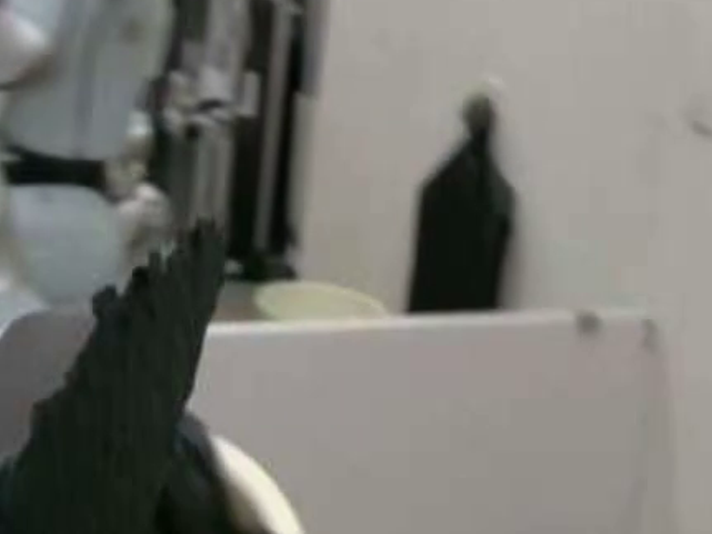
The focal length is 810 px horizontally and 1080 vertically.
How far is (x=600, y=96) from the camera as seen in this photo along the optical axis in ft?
4.524

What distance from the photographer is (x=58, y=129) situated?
1187 millimetres

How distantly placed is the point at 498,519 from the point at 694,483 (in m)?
0.342

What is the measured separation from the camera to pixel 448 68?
68.93 inches

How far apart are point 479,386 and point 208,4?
203.8 centimetres

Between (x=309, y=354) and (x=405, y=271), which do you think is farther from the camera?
(x=405, y=271)

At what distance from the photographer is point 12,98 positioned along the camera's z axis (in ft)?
3.520

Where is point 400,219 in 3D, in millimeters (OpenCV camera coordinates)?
(113, -86, 1904)

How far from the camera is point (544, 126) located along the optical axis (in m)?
1.494

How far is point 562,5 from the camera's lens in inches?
57.36

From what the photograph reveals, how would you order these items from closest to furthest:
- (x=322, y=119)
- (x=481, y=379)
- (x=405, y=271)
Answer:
(x=481, y=379) → (x=405, y=271) → (x=322, y=119)

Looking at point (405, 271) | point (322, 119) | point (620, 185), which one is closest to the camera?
point (620, 185)

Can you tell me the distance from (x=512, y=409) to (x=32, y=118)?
70.9cm

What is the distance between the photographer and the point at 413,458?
1.023 metres

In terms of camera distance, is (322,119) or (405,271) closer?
(405,271)

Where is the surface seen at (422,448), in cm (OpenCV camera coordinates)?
(8.8, 17.3, 102.8)

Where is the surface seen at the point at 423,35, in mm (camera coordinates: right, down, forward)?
(161, -397, 1833)

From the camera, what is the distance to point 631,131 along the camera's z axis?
1315 mm

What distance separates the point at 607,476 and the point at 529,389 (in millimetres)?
237

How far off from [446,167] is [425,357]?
73.1cm

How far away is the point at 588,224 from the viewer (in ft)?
4.595

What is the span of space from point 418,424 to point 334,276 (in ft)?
3.801

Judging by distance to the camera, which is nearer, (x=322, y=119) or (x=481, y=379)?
(x=481, y=379)
